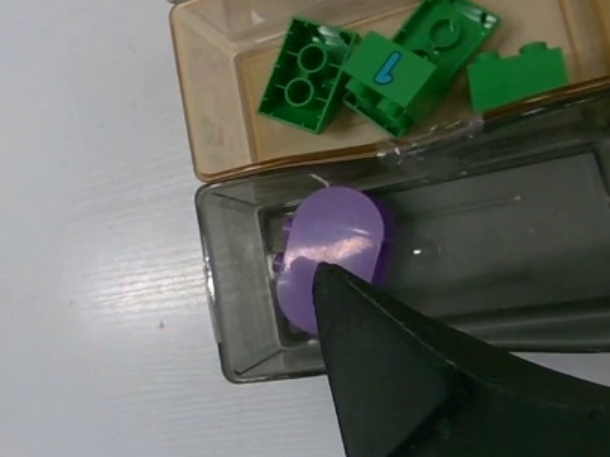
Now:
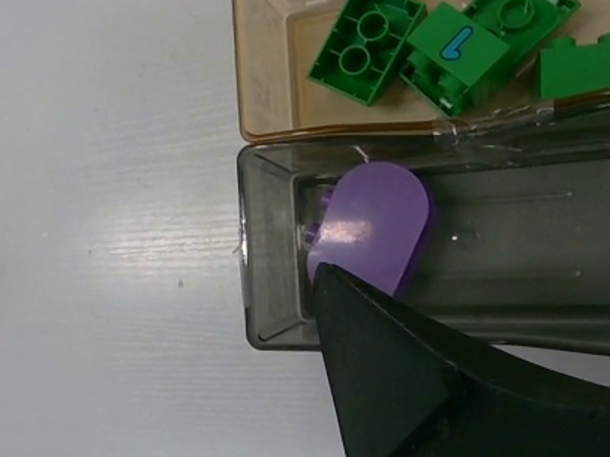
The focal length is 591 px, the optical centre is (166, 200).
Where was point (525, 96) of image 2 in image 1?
[462, 110]
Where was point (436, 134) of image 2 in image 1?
[380, 155]
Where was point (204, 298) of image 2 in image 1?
[186, 337]
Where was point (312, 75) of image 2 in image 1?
[261, 110]
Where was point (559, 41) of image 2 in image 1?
[485, 55]
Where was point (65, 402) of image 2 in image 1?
[61, 456]
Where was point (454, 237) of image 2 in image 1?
[417, 251]
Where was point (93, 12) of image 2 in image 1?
[52, 71]
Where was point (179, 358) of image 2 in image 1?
[167, 400]
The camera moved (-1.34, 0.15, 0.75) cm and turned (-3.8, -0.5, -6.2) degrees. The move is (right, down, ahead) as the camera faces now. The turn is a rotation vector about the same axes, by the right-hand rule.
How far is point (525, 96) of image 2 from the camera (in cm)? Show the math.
Match in image 1: (462, 110)
Lens distortion: small
Without the rotation = (462, 110) rotated by (3.8, 0.5, 6.2) degrees = (482, 102)
Parallax in x = 482 - 525 = -43 px
Pixels from centre = 482 - 166 = 316 px
Depth = (focal length * move right - pixels from centre * move ahead) / parallax = (591 * (-1.34) - 316 * 0.75) / (-43) = (-791.94 - 237) / (-43) = -1028.94 / (-43) = 23.9 cm
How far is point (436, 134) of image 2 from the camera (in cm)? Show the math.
Match in image 1: (380, 155)
Lens distortion: small
Without the rotation = (380, 155) rotated by (3.8, 0.5, 6.2) degrees = (393, 139)
Parallax in x = 393 - 436 = -43 px
Pixels from centre = 393 - 166 = 227 px
Depth = (focal length * move right - pixels from centre * move ahead) / parallax = (591 * (-1.34) - 227 * 0.75) / (-43) = (-791.94 - 170.25) / (-43) = -962.19 / (-43) = 22.4 cm
